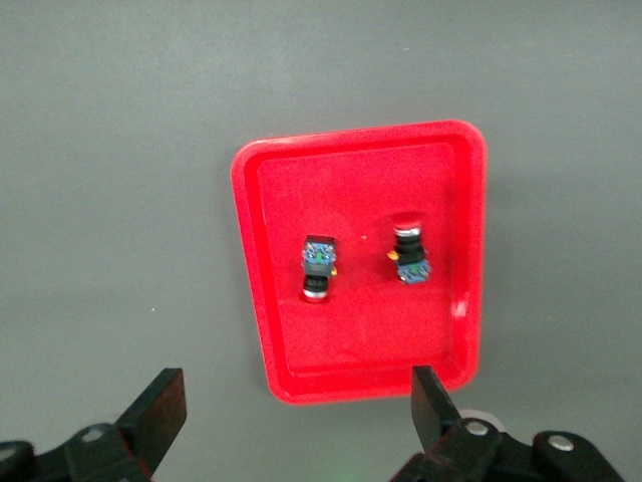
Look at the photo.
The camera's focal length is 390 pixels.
[request] How far do you have to raise or lower the gripper, in its own frame, to point straight at the red tray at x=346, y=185?
(1) down 0.105 meters
(2) up 0.105 meters
[reply] 2
[request] Is the target, the red tray, left or right of where the fingers are?
(1) right
(2) left
[reply] 1
[request] Approach-axis distance from fingertips to the red tray, please.
(1) 0.283 meters
(2) 0.132 meters
[reply] 1
